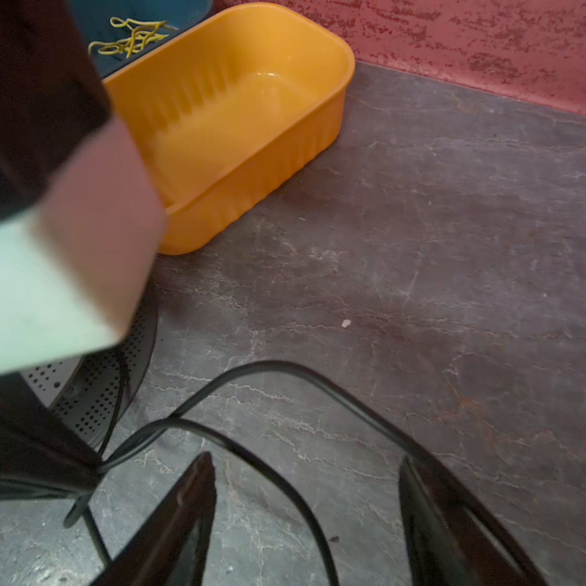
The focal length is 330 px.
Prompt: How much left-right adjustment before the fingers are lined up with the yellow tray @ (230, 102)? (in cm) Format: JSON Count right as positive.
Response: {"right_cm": -7.2}

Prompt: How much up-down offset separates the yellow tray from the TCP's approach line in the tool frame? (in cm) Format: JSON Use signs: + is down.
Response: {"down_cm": -9.1}

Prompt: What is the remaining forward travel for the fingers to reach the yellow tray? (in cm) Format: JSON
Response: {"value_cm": 34.3}

